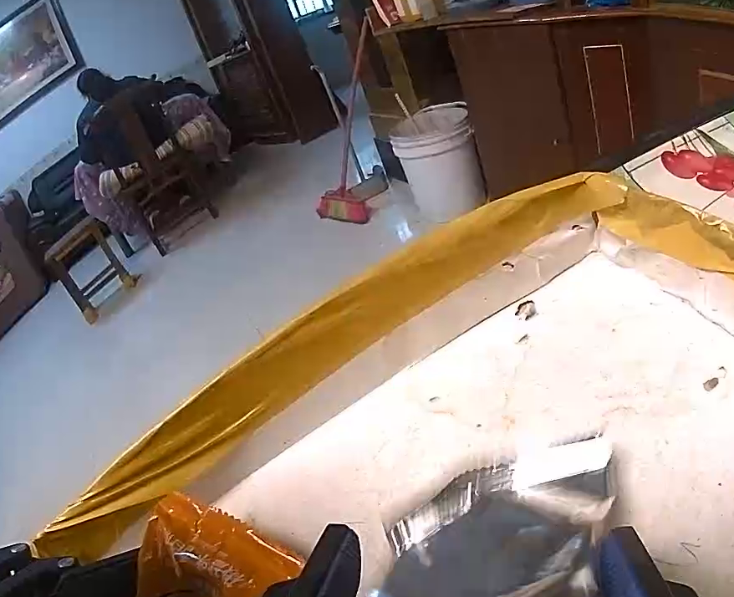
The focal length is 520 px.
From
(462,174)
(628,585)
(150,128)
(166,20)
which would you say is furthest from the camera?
(166,20)

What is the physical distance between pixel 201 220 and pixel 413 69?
1771 mm

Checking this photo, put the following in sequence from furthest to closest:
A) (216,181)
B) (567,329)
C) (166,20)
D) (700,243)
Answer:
(166,20) → (216,181) → (567,329) → (700,243)

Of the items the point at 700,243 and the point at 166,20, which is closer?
the point at 700,243

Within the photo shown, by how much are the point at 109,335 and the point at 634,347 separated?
263.7cm

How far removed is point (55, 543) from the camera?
169 mm

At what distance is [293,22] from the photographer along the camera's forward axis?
3.275m

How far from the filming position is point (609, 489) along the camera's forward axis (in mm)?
137

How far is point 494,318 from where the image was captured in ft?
0.719

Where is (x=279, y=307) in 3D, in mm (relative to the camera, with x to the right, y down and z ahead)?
(-321, 25, 1880)

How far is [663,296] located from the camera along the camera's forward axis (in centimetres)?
19.1

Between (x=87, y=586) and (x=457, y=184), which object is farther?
(x=457, y=184)

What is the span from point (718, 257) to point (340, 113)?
12.185ft

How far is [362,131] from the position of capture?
2609 millimetres

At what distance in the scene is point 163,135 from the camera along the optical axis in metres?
2.817

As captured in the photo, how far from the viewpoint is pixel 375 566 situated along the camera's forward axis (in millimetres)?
151

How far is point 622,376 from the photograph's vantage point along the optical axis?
171 mm

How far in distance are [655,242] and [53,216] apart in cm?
459.8

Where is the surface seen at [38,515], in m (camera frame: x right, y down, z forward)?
(-1.283, 0.700, 1.527)

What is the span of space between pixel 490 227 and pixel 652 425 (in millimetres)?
101

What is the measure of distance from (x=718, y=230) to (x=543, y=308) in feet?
0.271

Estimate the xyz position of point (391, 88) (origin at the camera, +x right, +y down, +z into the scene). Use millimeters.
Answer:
(65, -881, 2031)

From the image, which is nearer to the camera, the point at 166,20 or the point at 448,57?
the point at 448,57
